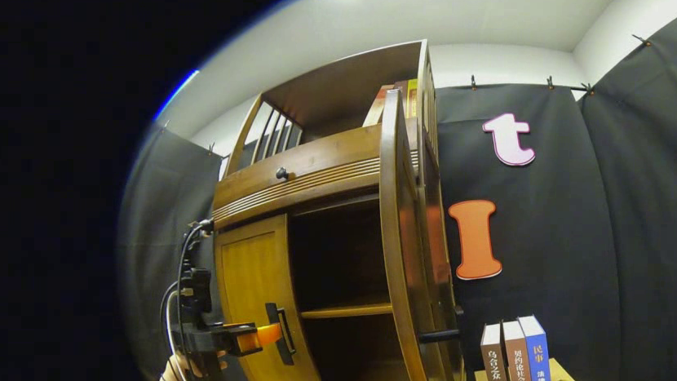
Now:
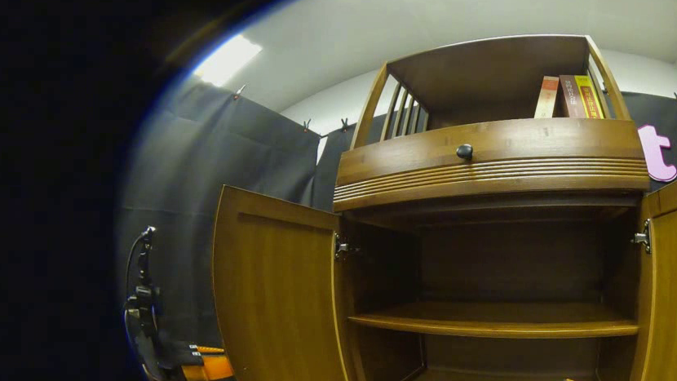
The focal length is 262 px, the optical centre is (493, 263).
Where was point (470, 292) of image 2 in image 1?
[339, 290]
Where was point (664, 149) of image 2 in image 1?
[522, 134]
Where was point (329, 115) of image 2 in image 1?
[230, 136]
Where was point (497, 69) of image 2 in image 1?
[350, 83]
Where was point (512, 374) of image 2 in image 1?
[392, 362]
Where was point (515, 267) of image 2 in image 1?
[371, 263]
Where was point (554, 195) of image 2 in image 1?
[344, 200]
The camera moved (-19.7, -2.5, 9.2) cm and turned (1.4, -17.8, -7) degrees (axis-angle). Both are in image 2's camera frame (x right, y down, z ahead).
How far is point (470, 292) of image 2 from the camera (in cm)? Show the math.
Match in image 1: (339, 290)
Lens distortion: too large to triangulate
Depth ≈ 80.2 cm
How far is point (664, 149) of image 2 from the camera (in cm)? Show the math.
Match in image 1: (522, 134)
Lens distortion: too large to triangulate
Depth ≈ 77.4 cm
